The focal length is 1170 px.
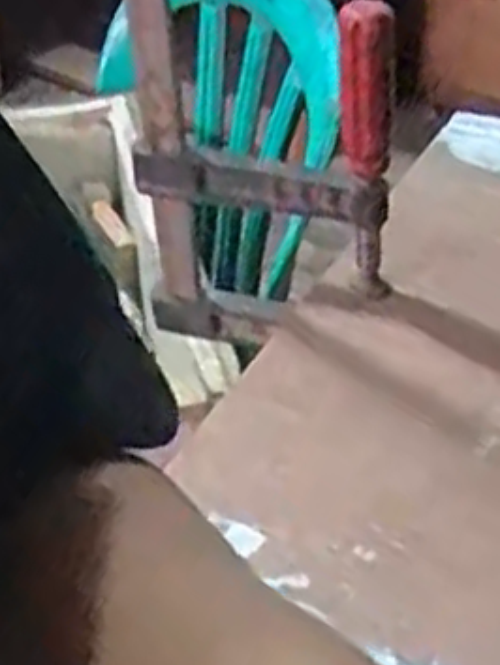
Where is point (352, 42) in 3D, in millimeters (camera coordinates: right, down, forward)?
(55, -156, 621)

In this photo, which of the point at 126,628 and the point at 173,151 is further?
the point at 173,151

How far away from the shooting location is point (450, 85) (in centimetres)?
216.9

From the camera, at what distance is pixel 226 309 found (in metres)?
0.78

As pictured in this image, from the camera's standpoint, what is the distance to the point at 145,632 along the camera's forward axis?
241 mm

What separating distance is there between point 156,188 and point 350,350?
16.2 cm

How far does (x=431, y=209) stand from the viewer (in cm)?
81.5

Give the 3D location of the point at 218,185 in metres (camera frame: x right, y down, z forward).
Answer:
(-0.019, -0.091, 0.717)

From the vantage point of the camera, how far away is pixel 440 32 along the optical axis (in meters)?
2.11

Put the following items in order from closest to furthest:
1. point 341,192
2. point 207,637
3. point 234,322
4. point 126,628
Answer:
point 207,637 → point 126,628 → point 341,192 → point 234,322

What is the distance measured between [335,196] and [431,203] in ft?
0.49

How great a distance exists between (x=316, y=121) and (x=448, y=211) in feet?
0.67

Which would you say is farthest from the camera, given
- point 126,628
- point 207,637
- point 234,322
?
point 234,322

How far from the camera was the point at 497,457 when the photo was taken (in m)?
0.63

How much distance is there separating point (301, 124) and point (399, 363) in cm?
39.7

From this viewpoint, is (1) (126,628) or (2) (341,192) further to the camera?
(2) (341,192)

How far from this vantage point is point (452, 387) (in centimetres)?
66.5

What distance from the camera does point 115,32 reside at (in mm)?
1159

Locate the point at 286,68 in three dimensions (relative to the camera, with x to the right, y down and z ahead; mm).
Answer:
(32, -231, 1010)

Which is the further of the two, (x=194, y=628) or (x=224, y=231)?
(x=224, y=231)

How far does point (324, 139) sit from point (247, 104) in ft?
0.46

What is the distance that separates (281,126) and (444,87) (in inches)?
47.07

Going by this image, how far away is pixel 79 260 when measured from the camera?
35.0 centimetres
